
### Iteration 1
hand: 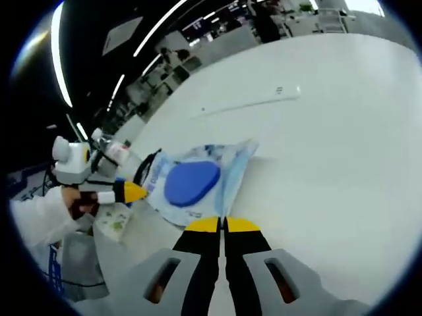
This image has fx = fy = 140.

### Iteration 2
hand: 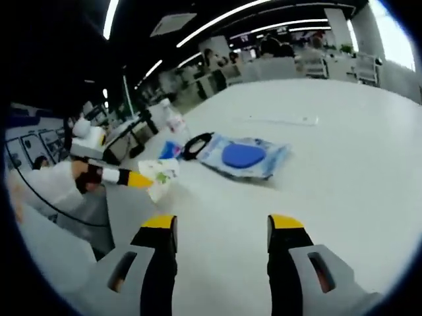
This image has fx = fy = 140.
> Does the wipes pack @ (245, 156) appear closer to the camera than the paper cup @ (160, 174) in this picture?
nope
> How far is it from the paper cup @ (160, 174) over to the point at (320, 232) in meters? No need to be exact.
The distance is about 0.30 m.
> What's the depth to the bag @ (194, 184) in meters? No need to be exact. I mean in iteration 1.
About 0.17 m from the camera.
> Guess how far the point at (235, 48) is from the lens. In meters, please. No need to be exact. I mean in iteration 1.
Maybe 0.71 m.
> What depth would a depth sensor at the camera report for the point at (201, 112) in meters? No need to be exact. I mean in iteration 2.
Its depth is about 0.74 m.
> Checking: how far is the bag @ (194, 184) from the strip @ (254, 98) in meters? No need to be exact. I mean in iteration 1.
My estimate is 0.20 m.
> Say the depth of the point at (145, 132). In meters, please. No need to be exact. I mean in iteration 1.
Approximately 0.60 m.
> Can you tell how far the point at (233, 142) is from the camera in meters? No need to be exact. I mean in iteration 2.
Estimated at 0.37 m.
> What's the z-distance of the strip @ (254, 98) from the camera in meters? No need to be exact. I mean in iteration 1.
About 0.25 m from the camera.
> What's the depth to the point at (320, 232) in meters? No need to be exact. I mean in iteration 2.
Somewhere near 0.13 m.
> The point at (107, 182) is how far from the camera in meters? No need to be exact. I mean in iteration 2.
Around 0.52 m.
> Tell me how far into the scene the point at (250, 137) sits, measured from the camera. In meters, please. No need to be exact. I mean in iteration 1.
Roughly 0.20 m from the viewpoint.
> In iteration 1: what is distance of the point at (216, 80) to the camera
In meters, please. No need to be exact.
0.47 m.
